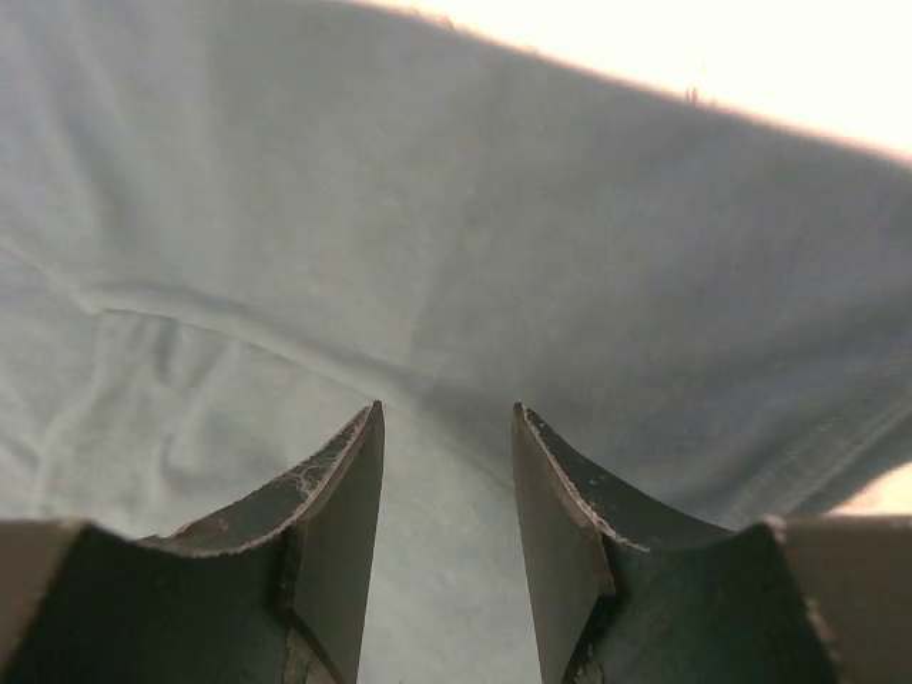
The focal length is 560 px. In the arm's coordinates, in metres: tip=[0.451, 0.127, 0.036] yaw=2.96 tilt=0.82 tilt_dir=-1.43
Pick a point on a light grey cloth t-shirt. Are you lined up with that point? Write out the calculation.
Light grey cloth t-shirt: pixel (282, 214)
Where the gripper would land if it went straight down: (469, 405)
Gap right in the picture ≈ -0.063 m
Gap up in the picture ≈ 0.060 m
Picture right, in the arm's axes = (cos(yaw), sin(yaw)) = (cos(2.96), sin(2.96)) = (-0.984, 0.181)
Picture up, in the arm's axes = (-sin(yaw), cos(yaw)) = (-0.181, -0.984)
Move = gap right × picture right + gap up × picture up = -0.063 × (-0.984, 0.181) + 0.060 × (-0.181, -0.984) = (0.051, -0.070) m
New position = tip + move = (0.451, 0.127) + (0.051, -0.070) = (0.502, 0.057) m
Length of the move = √(0.051² + (-0.070)²) = 0.087 m
Lined up (within 0.02 m)? 0.087 ≥ 0.02, so no
